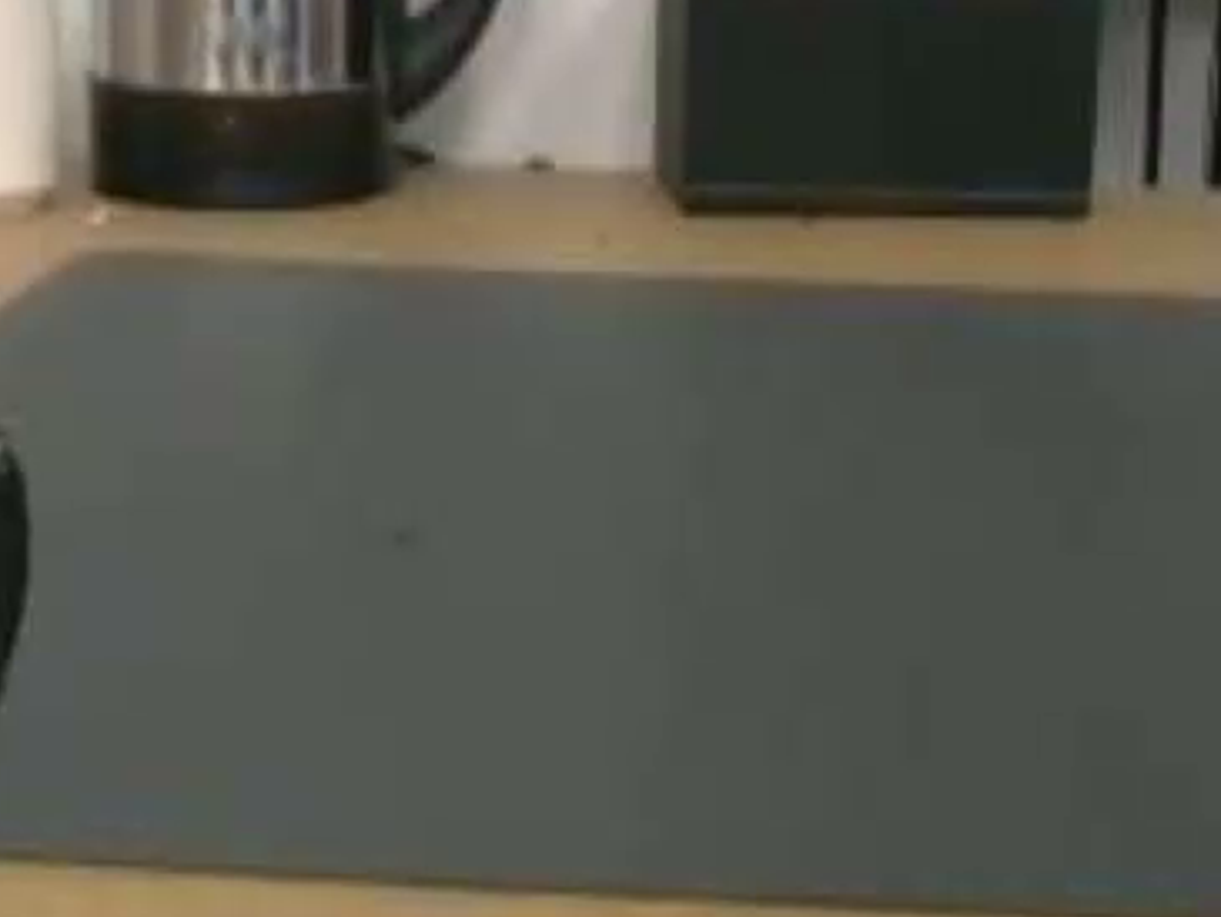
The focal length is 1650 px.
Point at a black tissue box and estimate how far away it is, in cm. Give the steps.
Pixel: (827, 78)
Edges: (660, 76), (1098, 88)
Size in pixels = √((1098 − 660)² + (88 − 76)²) = 438 px
Real size ≈ 20.8 cm
Distance = focal length × real size / size in pixels = 1650 × 20.8 / 438 = 78.4 cm
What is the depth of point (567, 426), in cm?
46.5
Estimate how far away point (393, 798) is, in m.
0.269
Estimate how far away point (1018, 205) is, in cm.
78.1
